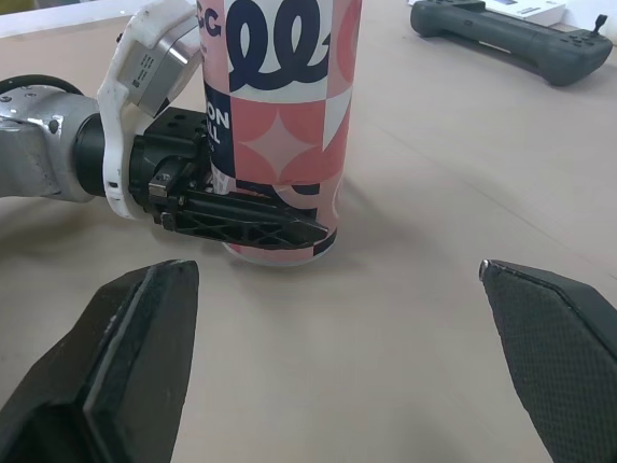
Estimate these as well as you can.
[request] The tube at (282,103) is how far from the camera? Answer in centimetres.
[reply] 17 centimetres.
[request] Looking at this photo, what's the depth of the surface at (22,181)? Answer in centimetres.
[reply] 22 centimetres.
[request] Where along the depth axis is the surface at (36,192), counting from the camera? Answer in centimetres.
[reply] 23 centimetres.
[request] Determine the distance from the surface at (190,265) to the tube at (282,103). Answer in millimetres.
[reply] 102 millimetres.
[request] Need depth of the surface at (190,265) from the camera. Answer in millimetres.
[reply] 93 millimetres.
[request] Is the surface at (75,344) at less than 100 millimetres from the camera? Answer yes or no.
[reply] Yes.
